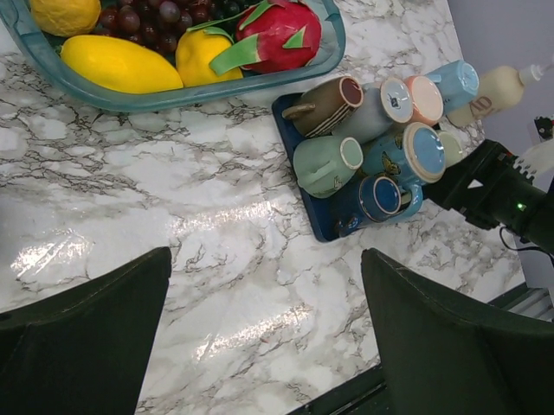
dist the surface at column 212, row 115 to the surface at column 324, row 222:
21 cm
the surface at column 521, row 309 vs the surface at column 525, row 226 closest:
the surface at column 525, row 226
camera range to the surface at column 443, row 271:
59 cm
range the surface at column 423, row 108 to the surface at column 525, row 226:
21 cm
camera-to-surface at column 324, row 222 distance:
47 cm
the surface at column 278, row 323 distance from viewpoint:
42 cm
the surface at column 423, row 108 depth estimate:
50 cm
